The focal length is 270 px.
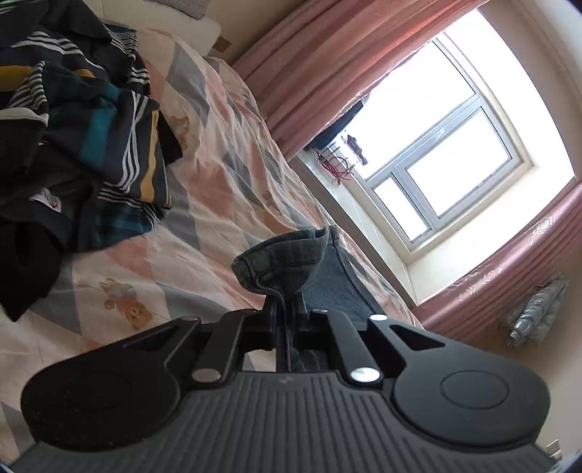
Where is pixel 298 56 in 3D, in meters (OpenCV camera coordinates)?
(0.072, -1.056, 1.393)

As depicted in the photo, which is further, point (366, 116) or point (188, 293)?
point (366, 116)

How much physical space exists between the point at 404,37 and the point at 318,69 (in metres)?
0.572

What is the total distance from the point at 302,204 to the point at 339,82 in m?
0.888

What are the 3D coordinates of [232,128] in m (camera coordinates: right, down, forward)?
(-0.141, -0.269, 0.665)

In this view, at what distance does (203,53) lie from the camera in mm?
958

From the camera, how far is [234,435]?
4.1 centimetres

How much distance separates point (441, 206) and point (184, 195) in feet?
8.066

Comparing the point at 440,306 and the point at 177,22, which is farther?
the point at 440,306

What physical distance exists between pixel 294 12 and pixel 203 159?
1.406 m

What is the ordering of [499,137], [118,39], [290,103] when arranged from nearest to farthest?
[118,39] < [290,103] < [499,137]

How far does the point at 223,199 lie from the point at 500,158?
2715 mm

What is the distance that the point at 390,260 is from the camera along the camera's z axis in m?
2.015

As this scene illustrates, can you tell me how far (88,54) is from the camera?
225mm

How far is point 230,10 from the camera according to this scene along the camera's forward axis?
1.026 meters

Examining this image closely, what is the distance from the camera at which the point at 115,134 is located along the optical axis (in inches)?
9.78

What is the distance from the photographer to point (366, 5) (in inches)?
45.54

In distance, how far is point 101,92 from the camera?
0.749 feet

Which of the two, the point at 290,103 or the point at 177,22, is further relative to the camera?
the point at 290,103

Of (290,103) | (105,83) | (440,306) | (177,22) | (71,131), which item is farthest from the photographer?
(440,306)

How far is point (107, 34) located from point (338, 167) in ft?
6.473

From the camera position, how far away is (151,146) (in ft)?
1.131

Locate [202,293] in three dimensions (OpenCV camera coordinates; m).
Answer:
(-0.121, 0.089, 0.372)
